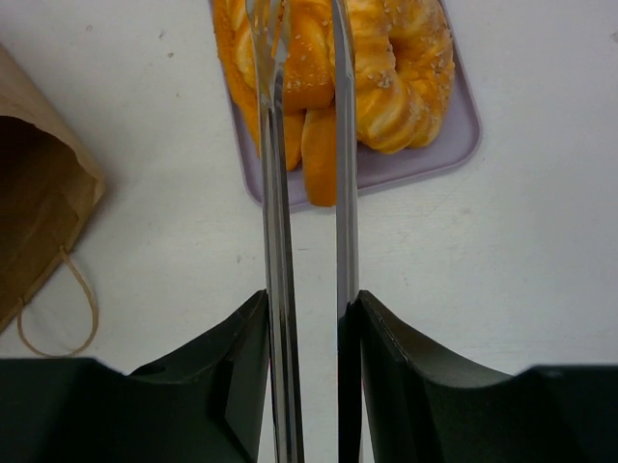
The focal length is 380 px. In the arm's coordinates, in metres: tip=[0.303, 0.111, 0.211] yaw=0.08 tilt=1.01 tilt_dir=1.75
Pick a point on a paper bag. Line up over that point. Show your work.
Paper bag: pixel (52, 187)
Spot straight below the gripper: (351, 285)
Error right in the picture ≈ -0.313 m
Error up in the picture ≈ 0.103 m
Picture right, in the arm's axes = (cos(yaw), sin(yaw)) = (cos(0.08), sin(0.08)) = (0.997, 0.080)
Picture up, in the arm's axes = (-sin(yaw), cos(yaw)) = (-0.080, 0.997)
Move = error right × picture right + error up × picture up = -0.313 × (0.997, 0.080) + 0.103 × (-0.080, 0.997) = (-0.320, 0.078) m
New position = tip + move = (0.303, 0.111) + (-0.320, 0.078) = (-0.017, 0.189) m
Length of the move = √((-0.320)² + 0.078²) = 0.329 m
Lined up already (within 0.02 m)? 0.329 ≥ 0.02, so no
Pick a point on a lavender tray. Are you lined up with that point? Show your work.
Lavender tray: pixel (380, 171)
Spot straight below the gripper: (351, 285)
Error right in the picture ≈ 0.029 m
Error up in the picture ≈ 0.105 m
Picture right, in the arm's axes = (cos(yaw), sin(yaw)) = (cos(0.08), sin(0.08)) = (0.997, 0.080)
Picture up, in the arm's axes = (-sin(yaw), cos(yaw)) = (-0.080, 0.997)
Move = error right × picture right + error up × picture up = 0.029 × (0.997, 0.080) + 0.105 × (-0.080, 0.997) = (0.021, 0.107) m
New position = tip + move = (0.303, 0.111) + (0.021, 0.107) = (0.324, 0.218) m
Length of the move = √(0.021² + 0.107²) = 0.109 m
Lined up (within 0.02 m)? 0.109 ≥ 0.02, so no
